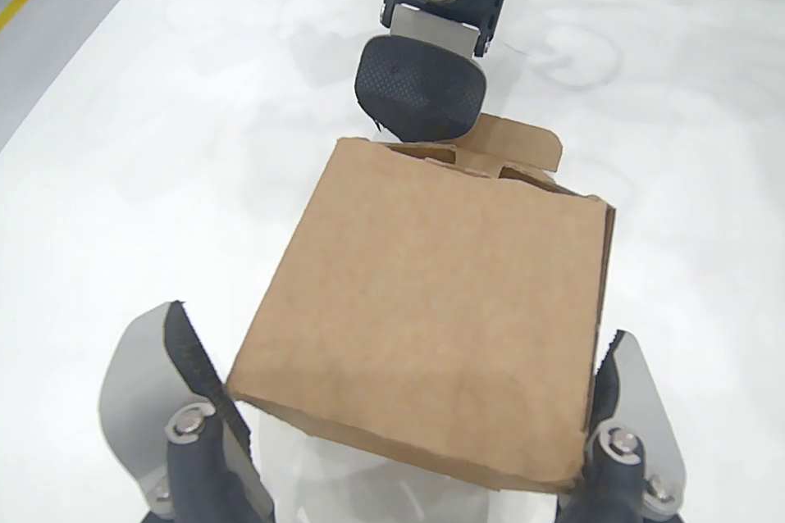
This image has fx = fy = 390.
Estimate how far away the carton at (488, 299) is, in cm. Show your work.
Real size ≈ 8.1 cm
Endpoints: (291, 240), (598, 333)
Size in pixels = √((598 − 291)² + (333 − 240)²) = 321 px
Distance from the camera = focal length × real size / size in pixels = 390 × 8.1 / 321 = 9.8 cm
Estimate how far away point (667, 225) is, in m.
0.207
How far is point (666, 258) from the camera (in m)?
0.199
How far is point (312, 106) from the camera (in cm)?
23.3
